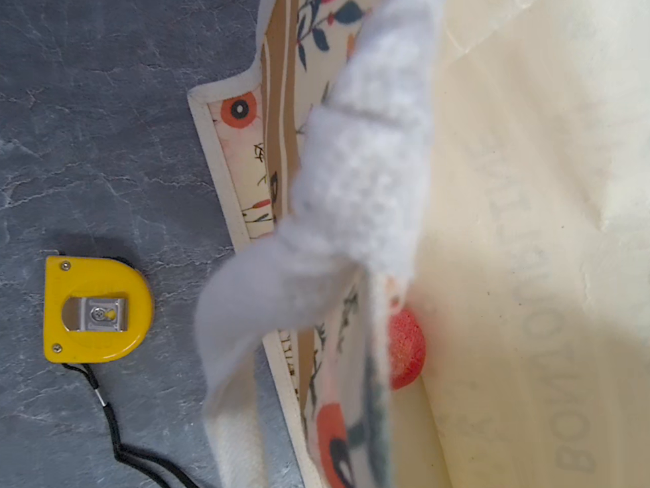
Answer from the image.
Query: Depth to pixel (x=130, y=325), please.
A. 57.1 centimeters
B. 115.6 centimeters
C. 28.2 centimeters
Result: C.
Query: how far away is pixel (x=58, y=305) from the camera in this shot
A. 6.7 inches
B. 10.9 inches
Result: B.
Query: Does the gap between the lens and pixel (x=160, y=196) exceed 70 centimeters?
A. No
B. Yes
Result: A.
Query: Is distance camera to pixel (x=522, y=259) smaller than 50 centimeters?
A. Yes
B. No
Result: A.
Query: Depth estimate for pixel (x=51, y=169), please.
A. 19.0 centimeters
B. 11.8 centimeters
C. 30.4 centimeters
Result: C.
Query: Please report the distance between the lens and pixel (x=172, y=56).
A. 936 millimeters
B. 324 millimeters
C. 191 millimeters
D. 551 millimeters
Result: B.
